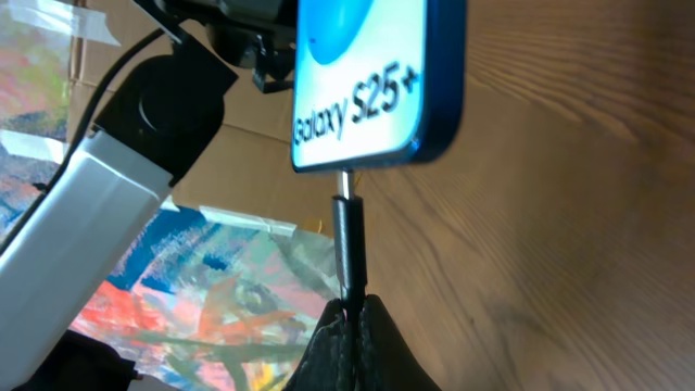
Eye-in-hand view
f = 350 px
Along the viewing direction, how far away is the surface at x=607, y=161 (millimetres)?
319

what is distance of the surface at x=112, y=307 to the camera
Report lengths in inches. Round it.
35

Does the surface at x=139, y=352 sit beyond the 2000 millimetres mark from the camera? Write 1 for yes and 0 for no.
0

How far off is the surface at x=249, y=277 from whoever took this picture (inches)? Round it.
37

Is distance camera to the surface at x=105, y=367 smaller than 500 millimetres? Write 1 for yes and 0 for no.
1

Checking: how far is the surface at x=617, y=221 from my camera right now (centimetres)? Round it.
30

